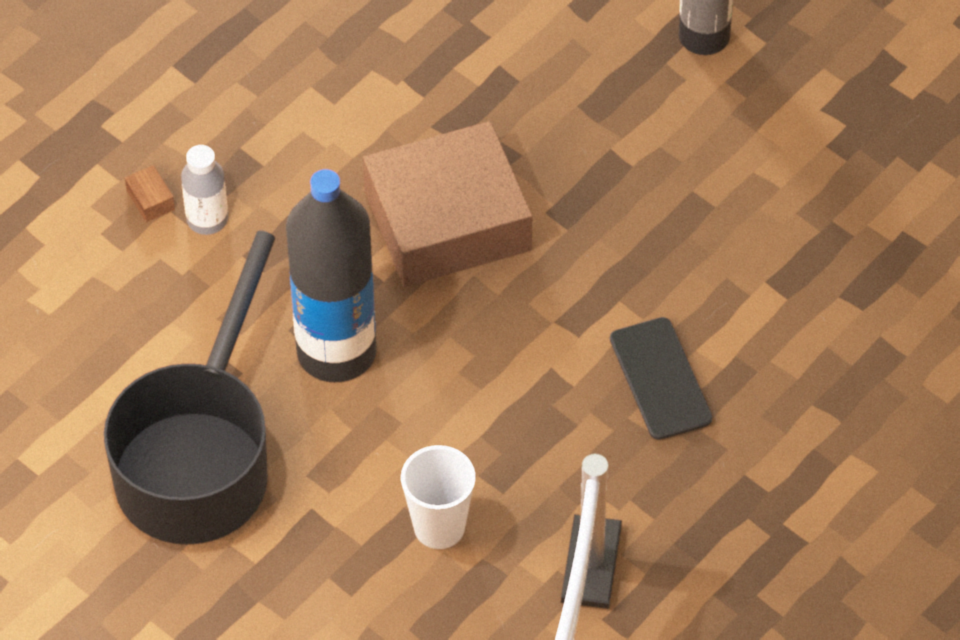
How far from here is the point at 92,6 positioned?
4.388 meters

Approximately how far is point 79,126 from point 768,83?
0.791 metres

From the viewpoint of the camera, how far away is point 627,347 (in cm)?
410.5

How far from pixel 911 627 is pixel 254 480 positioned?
704 millimetres

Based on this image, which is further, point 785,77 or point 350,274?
point 785,77

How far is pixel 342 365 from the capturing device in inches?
160.03

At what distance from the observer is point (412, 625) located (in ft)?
12.864

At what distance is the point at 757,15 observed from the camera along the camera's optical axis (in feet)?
14.352

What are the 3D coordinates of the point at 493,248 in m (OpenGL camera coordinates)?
(0.015, 0.079, -4.159)

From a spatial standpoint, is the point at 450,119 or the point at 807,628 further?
the point at 450,119

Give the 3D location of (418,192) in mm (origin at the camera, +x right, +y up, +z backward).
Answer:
(-68, 141, -4152)

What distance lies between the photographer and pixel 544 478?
13.192 feet

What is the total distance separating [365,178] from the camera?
4.204 m

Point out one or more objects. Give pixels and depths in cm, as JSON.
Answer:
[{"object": "pot", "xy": [193, 436], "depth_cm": 404.9}, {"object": "bottle", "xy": [204, 192], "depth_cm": 413.7}]

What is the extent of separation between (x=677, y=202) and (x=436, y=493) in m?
0.481

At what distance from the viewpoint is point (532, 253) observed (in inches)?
164.82

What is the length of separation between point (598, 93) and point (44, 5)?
658mm
